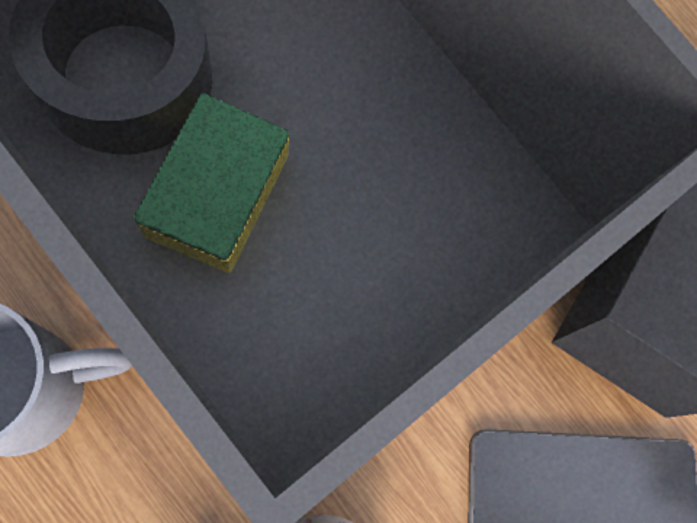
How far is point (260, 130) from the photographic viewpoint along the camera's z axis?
46.0 cm

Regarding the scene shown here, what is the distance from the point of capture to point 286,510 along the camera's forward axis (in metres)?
0.277

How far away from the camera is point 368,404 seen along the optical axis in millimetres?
456

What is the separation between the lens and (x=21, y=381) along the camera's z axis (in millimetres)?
441

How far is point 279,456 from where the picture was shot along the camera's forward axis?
1.452ft

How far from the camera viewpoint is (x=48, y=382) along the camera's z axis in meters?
0.381

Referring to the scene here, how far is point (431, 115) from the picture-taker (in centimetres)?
51.5

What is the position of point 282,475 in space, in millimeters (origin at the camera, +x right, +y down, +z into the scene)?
(-40, 130, 440)

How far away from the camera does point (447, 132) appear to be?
51.2 centimetres

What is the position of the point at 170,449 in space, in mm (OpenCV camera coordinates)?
(-106, 113, 441)

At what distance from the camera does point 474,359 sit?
0.299 m
